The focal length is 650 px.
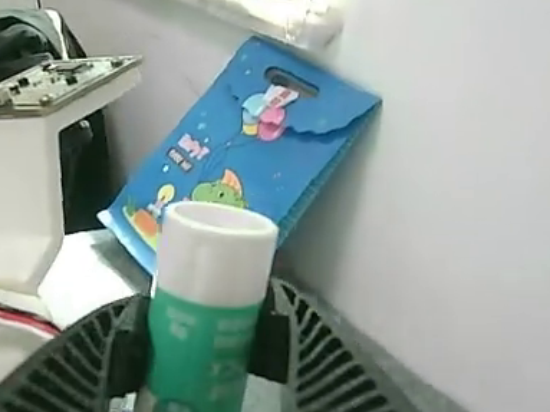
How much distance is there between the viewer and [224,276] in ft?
0.374

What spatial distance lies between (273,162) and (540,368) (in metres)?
0.300

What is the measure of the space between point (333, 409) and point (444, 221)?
515 mm

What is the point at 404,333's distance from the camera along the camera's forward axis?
0.640 m

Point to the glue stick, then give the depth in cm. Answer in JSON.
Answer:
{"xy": [198, 388], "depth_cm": 11.9}

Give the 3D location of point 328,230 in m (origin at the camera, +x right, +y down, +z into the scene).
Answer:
(0.057, 0.026, 0.704)

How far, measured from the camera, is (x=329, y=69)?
0.662m

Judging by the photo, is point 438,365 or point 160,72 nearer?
point 438,365

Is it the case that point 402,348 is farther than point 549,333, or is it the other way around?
point 402,348

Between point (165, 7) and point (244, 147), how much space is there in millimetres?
299

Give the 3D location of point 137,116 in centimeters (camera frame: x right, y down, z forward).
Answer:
(-21.0, -13.6, 97.2)

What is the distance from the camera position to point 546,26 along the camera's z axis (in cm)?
49.5

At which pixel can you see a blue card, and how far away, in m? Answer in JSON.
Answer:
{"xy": [249, 157], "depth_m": 0.677}

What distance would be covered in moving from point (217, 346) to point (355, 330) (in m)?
0.539

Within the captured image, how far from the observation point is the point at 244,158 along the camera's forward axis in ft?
2.231

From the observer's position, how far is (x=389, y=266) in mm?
644

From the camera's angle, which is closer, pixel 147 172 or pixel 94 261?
pixel 94 261

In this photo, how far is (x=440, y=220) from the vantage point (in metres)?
0.593

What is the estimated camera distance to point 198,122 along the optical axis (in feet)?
2.403
